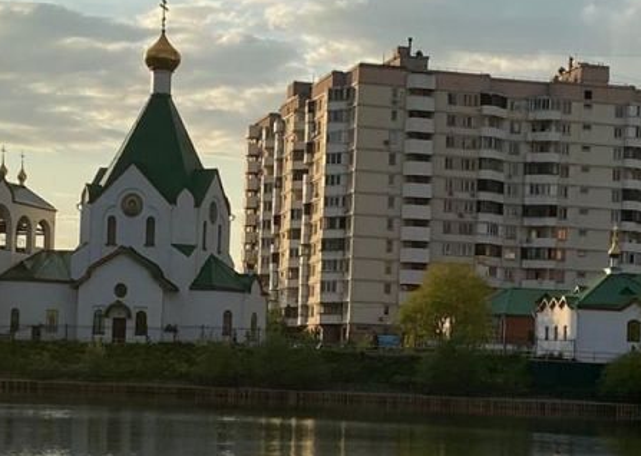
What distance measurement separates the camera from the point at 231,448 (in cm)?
4853

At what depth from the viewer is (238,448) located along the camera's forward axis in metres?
48.6

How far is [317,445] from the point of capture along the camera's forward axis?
51.4m

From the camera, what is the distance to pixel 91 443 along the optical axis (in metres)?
47.8

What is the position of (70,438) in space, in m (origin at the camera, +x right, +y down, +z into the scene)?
(-7.37, 6.21, 50.11)

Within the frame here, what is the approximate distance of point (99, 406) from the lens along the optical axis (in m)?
76.5

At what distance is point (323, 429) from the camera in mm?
62597

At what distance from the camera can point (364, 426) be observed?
66842mm

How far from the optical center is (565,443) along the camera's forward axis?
59.1 metres

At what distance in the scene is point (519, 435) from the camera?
64945mm

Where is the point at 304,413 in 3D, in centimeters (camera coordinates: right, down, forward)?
(-74, 868, 7897)

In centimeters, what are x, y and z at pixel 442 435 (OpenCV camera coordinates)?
(447, 760, 6176)
